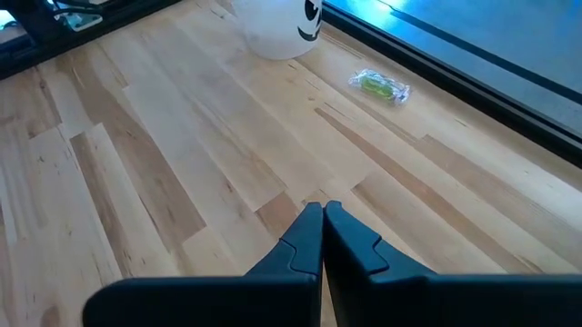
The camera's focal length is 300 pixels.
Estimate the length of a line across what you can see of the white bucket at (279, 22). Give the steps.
Physical span ≈ 10.6 cm
Opposite edges: (244, 29), (319, 29)
Span in the image = 319 - 244 = 75 px
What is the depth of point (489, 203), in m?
0.278
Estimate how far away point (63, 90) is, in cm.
44.4
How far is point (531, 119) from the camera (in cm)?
31.0
